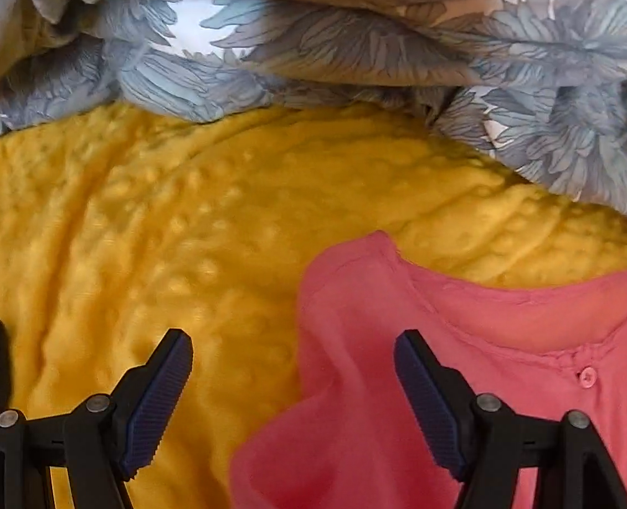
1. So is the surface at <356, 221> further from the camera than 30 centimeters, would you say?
no
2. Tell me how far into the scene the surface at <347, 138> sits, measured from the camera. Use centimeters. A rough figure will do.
19 centimeters from the camera.
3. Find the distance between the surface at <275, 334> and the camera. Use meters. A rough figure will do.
Close to 0.14 meters.
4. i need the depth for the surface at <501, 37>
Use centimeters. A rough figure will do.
The depth is 9 centimeters.
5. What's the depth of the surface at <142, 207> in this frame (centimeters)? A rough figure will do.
16 centimeters from the camera.
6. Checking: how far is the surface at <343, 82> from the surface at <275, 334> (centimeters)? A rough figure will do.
About 12 centimeters, straight-line.
